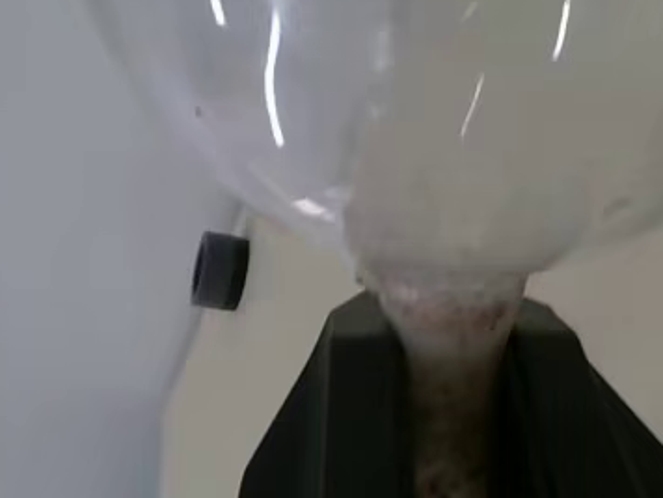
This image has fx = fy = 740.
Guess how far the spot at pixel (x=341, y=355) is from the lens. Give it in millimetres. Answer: 70 millimetres
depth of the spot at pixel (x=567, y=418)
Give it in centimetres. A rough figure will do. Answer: 7 centimetres
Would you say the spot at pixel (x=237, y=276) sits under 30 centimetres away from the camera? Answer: No
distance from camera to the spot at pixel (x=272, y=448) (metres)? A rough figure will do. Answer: 0.07 metres
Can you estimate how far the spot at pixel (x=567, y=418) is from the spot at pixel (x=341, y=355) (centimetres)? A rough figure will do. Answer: 2 centimetres
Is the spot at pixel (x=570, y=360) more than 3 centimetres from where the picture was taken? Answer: Yes
